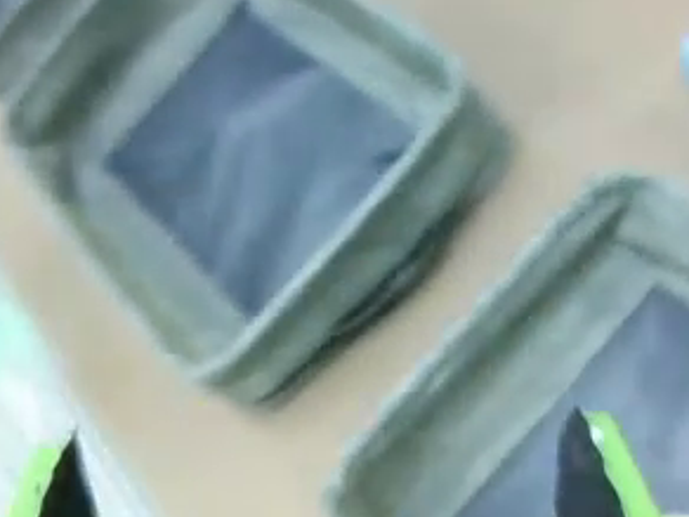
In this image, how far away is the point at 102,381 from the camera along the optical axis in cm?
55.1

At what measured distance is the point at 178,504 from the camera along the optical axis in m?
0.492

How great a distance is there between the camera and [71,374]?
0.565 meters

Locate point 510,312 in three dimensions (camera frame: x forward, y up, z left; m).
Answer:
(0.394, -0.025, -0.077)

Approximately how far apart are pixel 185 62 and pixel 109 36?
59mm

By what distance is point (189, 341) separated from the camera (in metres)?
0.512

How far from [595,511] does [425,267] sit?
1.183 ft

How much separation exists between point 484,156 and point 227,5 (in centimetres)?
25.0

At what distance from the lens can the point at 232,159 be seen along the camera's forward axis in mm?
563

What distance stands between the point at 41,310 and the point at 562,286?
0.371m

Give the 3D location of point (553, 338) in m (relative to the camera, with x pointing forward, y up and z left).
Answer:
(0.423, -0.041, -0.105)

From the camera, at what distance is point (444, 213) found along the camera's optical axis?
0.461m

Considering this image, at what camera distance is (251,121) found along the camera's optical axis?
1.858 ft

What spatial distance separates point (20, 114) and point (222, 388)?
270 mm

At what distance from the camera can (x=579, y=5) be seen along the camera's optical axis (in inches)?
19.63

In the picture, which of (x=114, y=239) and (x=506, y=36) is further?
(x=114, y=239)

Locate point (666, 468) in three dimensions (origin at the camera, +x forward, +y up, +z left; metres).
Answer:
(0.381, -0.100, -0.153)

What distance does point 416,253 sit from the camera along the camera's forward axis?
471 millimetres

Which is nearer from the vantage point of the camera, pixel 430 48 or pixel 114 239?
pixel 430 48

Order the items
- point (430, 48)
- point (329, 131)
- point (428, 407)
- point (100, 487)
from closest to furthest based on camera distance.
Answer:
point (428, 407) < point (430, 48) < point (329, 131) < point (100, 487)

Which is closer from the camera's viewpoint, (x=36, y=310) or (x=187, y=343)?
(x=187, y=343)

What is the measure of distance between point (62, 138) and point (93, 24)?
8.8 cm

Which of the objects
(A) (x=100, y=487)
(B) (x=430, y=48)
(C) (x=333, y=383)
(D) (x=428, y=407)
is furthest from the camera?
(A) (x=100, y=487)
